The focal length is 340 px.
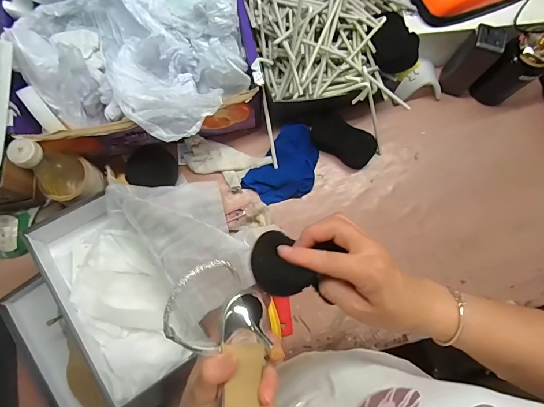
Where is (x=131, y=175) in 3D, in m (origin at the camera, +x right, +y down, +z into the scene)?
(-0.262, -0.053, 0.626)

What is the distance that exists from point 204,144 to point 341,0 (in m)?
0.336

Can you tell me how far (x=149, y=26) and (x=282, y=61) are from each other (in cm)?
23.4

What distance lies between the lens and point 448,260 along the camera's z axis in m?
0.637

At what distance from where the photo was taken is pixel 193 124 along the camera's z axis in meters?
0.513

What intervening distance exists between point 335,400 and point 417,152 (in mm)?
512

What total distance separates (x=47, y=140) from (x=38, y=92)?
90 millimetres

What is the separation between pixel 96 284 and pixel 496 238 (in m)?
0.707

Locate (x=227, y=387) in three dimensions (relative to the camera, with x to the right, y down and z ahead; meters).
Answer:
(-0.039, 0.159, 0.293)

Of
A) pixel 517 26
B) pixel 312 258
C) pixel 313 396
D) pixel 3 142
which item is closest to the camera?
pixel 312 258

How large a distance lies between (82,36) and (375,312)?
0.614m

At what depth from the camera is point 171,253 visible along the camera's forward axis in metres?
0.523

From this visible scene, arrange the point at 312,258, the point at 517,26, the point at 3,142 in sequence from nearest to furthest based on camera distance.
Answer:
the point at 312,258, the point at 3,142, the point at 517,26

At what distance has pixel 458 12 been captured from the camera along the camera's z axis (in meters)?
0.575

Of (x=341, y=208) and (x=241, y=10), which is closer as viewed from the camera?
(x=241, y=10)

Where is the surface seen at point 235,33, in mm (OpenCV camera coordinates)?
(-62, -283, 565)

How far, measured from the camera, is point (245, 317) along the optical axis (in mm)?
302

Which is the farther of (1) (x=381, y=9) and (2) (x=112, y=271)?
(1) (x=381, y=9)

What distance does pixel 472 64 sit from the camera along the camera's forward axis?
617mm

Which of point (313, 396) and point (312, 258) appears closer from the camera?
point (312, 258)

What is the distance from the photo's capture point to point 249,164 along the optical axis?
64.8 centimetres

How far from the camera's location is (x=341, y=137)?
656mm

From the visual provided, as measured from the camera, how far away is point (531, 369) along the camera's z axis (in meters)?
0.310
